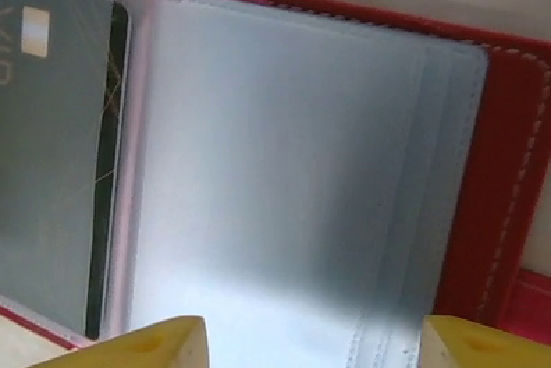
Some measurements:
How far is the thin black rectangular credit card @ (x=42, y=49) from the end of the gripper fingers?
It measures 0.094 m.

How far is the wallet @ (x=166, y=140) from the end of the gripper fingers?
It measures 0.058 m.

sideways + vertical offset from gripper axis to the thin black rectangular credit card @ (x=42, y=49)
Move the gripper 0.065 m to the left and 0.034 m up.

